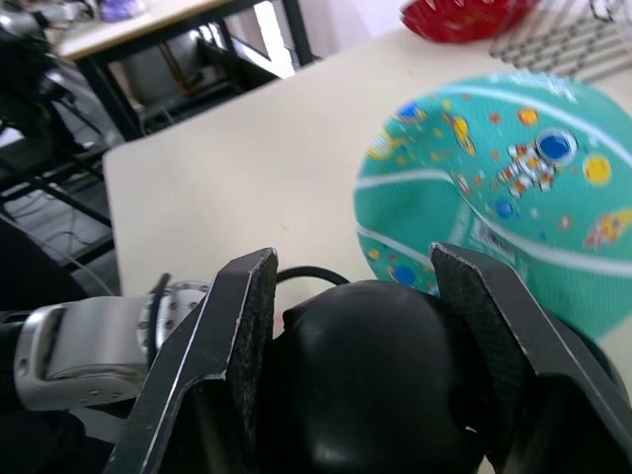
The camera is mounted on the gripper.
Operator: Is it the case that the surface at x=372, y=183 lies farther from the camera than the surface at x=231, y=322? Reply YES or NO.
Robot: YES
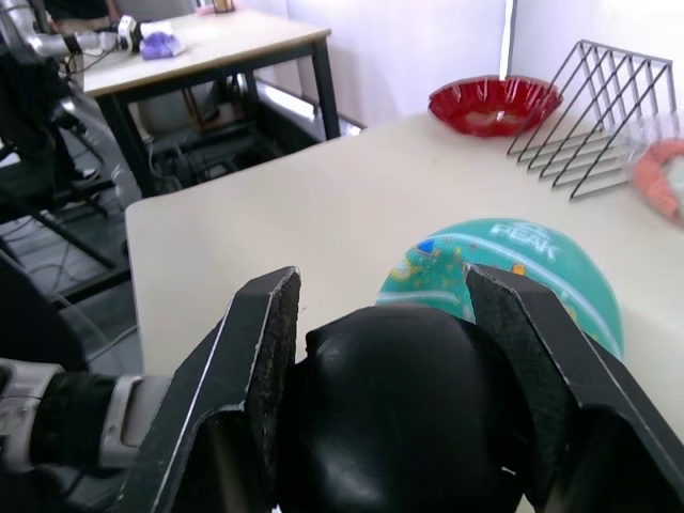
Operator: Is it the case that the surface at x=575, y=278 lies farther from the camera than the black handle at x=405, y=406? Reply YES or NO.
Robot: YES
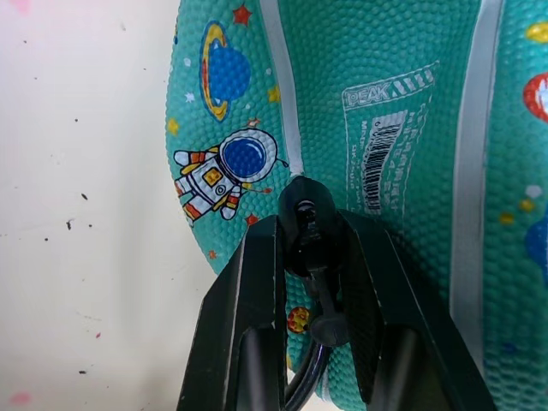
Operator: Is it the case that the surface at x=472, y=137 lies farther from the camera than the barcode label at x=380, y=157? Reply YES or NO.
Robot: NO
